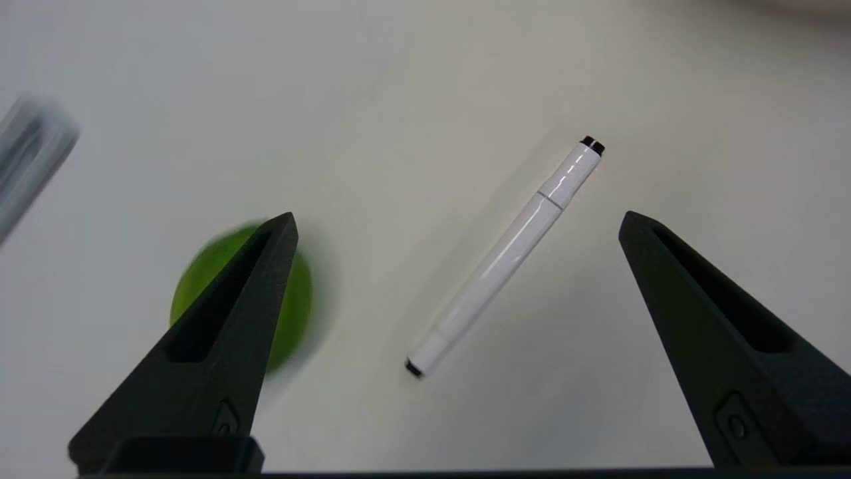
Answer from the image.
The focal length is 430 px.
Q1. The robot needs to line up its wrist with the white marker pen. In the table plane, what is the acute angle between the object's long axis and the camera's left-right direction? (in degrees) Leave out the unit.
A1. 53

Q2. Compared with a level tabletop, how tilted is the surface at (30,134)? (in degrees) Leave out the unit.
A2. 11

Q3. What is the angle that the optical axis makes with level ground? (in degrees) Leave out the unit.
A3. 78

